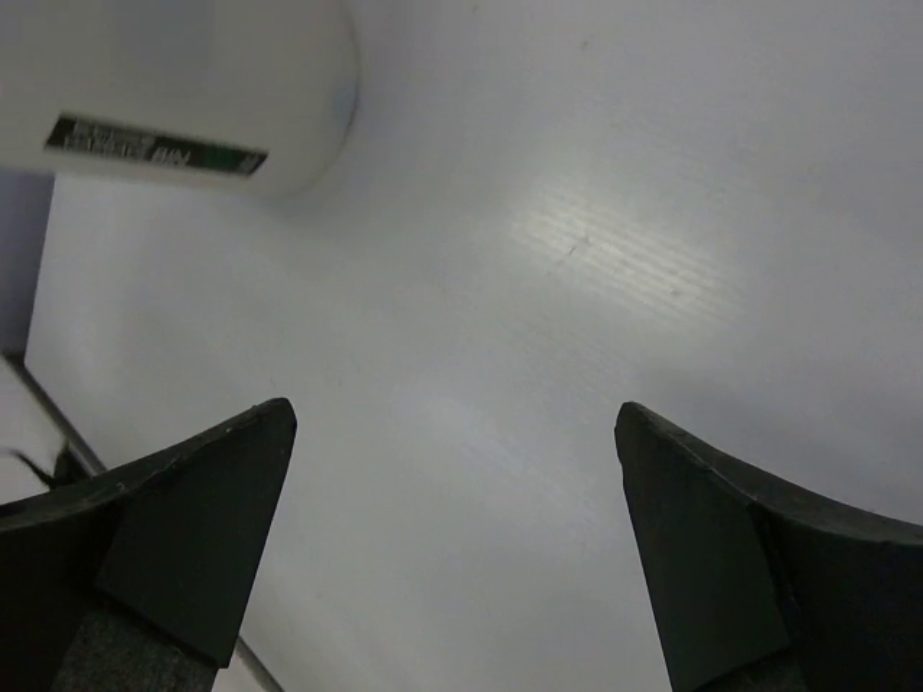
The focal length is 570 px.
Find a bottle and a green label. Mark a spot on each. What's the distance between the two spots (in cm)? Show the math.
Bottle: at (228, 94), depth ≈ 31.9 cm
Green label: at (75, 136), depth ≈ 28.3 cm
Gap in the image plane ≈ 7.2 cm
Depth gap = 31.9 - 28.3 = 3.6 cm
Distance = √(gap in the image plane² + depth gap²) = √(7.2² + 3.6²) = 8.0 cm
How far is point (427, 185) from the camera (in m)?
0.380
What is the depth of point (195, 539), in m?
0.099
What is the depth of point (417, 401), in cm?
39.4
